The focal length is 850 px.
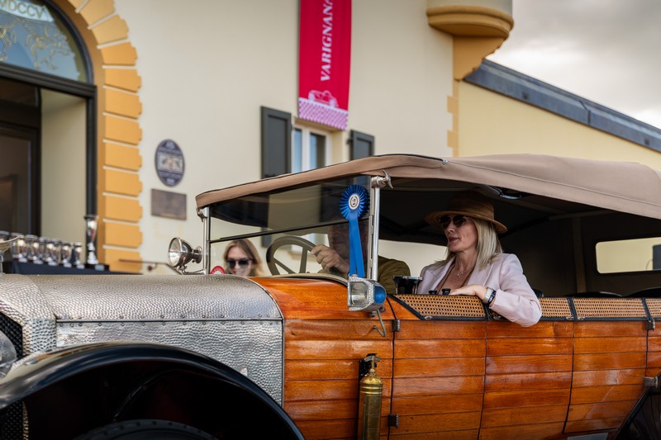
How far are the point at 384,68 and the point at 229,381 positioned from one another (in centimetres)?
966

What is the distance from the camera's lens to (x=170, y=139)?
9156 mm

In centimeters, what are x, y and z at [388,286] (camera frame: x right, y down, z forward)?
(25, 28, 361)

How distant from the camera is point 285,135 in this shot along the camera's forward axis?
10.3 m

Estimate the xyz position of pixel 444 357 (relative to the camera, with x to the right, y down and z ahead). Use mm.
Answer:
(459, 555, 3438)

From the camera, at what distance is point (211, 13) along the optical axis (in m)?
9.57

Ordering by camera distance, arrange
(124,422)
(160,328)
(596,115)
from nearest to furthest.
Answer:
1. (124,422)
2. (160,328)
3. (596,115)

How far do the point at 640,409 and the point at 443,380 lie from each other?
139 centimetres

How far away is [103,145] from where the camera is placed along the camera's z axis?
863 cm

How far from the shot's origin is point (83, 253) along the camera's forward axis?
8484mm

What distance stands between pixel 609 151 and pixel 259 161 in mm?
8471

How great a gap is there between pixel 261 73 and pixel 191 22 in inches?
43.9

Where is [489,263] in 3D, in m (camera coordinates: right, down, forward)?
(0.75, 0.21, 4.03)

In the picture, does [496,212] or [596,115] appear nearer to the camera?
[496,212]

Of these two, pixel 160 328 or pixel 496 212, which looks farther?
pixel 496 212

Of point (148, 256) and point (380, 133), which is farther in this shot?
point (380, 133)

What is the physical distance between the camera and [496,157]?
371cm

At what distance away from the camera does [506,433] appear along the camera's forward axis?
374 centimetres

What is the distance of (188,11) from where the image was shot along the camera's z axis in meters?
9.37

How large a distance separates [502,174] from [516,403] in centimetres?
101

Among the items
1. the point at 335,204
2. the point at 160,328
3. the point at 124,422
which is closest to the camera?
the point at 124,422

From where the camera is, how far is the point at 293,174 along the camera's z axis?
12.0 feet

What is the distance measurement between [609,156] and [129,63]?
33.5 feet
